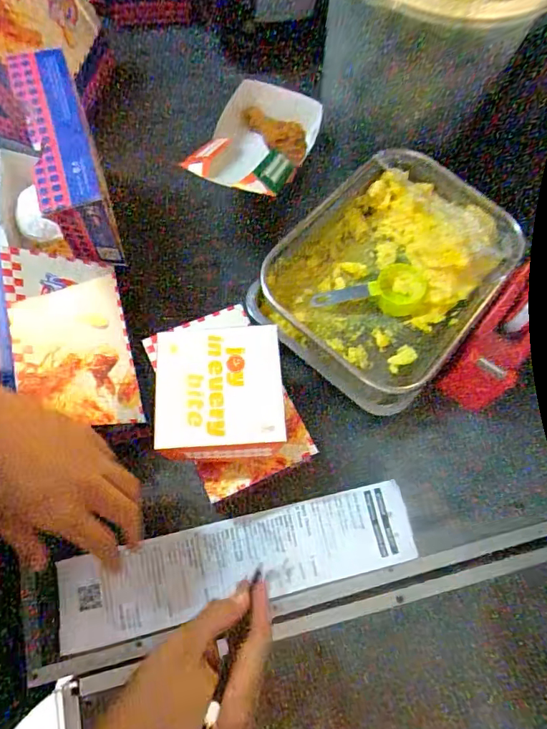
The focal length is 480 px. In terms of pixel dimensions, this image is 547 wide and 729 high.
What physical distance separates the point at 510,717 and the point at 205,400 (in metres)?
0.397

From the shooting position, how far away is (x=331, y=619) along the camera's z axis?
0.461 metres

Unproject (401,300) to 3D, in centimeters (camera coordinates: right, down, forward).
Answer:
(15.3, -7.6, 57.6)

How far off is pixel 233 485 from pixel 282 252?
0.256 metres

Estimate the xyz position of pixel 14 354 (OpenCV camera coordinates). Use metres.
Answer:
(-0.217, -0.008, 0.403)

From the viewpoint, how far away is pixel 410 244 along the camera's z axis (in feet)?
1.936

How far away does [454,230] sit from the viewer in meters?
0.542

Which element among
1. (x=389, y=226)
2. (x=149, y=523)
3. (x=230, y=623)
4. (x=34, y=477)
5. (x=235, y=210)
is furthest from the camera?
(x=389, y=226)

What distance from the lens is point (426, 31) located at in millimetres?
459

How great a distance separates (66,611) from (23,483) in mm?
175

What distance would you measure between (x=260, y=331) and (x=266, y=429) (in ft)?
0.294

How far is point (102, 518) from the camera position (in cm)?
35.4

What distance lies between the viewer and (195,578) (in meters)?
0.454

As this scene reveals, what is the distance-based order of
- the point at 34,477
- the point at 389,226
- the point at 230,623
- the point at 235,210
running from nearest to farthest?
the point at 34,477 → the point at 230,623 → the point at 235,210 → the point at 389,226

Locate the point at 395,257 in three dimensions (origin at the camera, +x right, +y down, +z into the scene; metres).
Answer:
(0.150, -0.131, 0.592)

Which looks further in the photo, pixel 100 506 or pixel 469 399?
pixel 469 399

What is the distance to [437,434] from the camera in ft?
1.690

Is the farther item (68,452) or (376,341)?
(376,341)

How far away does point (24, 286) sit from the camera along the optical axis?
1.418ft

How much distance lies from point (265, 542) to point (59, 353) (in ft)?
0.865

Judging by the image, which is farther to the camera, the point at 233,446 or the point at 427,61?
the point at 427,61

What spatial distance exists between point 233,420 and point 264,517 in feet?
0.433

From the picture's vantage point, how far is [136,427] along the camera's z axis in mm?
454
